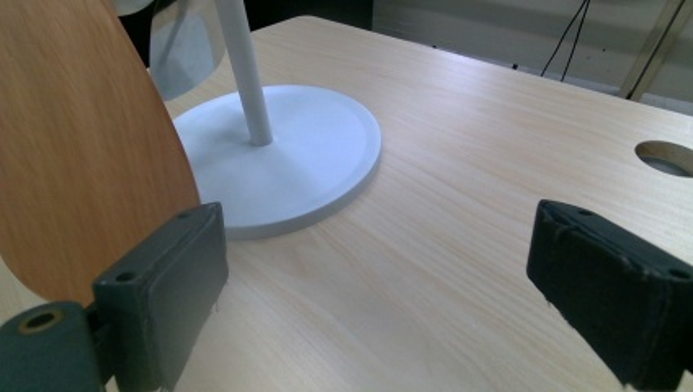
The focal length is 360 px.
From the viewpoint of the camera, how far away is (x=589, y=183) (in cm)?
27.0

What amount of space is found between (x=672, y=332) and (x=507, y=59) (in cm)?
146.8

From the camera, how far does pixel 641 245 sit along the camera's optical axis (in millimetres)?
70

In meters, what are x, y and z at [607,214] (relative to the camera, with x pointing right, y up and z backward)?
(0.182, -0.014, -0.246)

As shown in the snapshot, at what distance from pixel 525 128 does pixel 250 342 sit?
0.964ft

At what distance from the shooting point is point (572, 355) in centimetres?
17.9

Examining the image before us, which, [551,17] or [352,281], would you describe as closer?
[352,281]

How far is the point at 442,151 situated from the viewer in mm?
308

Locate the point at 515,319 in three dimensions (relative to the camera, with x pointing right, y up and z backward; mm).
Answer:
(93, -68, -194)

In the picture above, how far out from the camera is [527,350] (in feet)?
0.595

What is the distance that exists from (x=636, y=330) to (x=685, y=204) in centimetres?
26.3

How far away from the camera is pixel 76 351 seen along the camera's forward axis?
0.171 ft

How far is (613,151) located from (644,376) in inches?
11.71

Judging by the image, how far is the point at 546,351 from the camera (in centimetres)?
18.0

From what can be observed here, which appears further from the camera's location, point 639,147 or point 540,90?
point 540,90

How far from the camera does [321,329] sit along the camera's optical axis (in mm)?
195
